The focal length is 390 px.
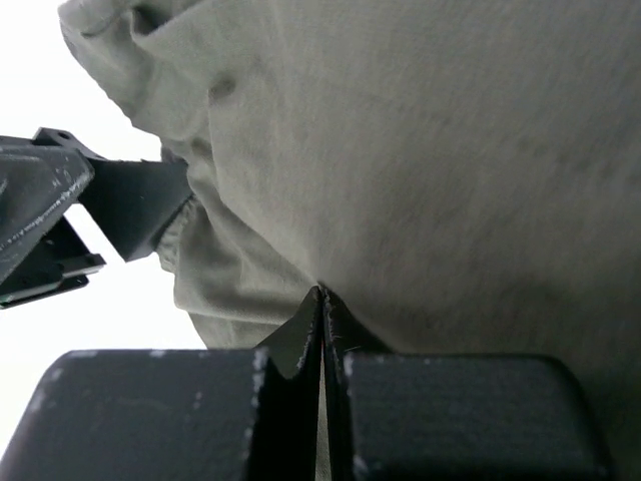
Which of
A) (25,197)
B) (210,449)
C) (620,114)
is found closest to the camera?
(210,449)

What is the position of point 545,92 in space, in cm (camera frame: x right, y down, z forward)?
(5.9, -3.8, 10.0)

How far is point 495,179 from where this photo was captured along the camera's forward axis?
0.366ft

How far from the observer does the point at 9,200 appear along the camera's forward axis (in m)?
0.159

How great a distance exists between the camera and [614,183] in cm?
9.3

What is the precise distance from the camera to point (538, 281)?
108mm

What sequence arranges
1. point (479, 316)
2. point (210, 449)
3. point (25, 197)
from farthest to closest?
point (25, 197)
point (479, 316)
point (210, 449)

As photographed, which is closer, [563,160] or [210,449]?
[210,449]

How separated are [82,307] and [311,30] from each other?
62.2 cm

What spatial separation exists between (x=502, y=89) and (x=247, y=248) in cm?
12.4

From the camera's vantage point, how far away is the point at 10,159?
0.518 feet

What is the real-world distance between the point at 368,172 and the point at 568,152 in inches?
2.34

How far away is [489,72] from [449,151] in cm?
2.4

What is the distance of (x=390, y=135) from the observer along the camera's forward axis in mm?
127

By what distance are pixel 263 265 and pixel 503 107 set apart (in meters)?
0.117

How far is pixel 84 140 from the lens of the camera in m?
0.515

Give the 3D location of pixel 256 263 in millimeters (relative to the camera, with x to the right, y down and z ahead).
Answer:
(-31, 12, 181)

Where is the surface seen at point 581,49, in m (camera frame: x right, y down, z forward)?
(0.063, -0.046, 0.092)

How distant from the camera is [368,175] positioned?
0.435 ft

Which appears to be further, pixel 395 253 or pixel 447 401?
pixel 395 253

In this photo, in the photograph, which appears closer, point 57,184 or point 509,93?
point 509,93

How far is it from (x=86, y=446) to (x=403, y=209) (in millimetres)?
110

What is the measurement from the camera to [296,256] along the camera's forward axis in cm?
15.7
